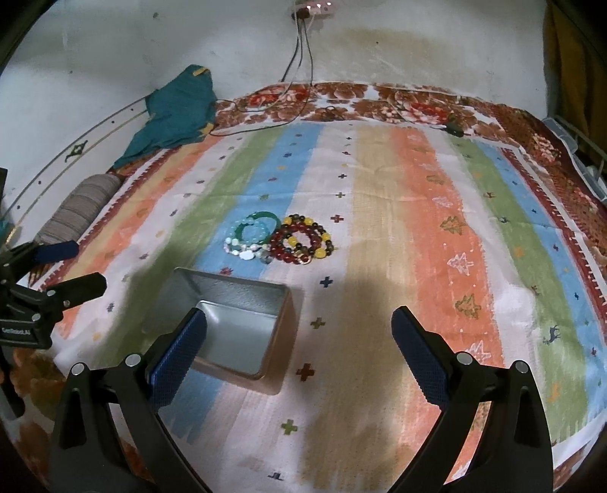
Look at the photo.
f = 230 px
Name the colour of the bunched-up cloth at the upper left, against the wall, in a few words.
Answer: Dark teal.
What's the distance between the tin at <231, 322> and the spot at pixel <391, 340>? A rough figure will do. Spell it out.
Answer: One hundred eighty-one millimetres.
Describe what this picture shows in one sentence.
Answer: Black gripper jaws reach over a colourful striped cloth on which an empty rectangular metal tin and a group of beaded bracelets are lying, with a plain wall behind.
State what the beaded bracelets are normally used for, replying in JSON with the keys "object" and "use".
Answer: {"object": "beaded bracelets", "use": "worn around the wrist as jewellery"}
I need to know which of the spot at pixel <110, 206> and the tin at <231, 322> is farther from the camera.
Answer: The spot at pixel <110, 206>.
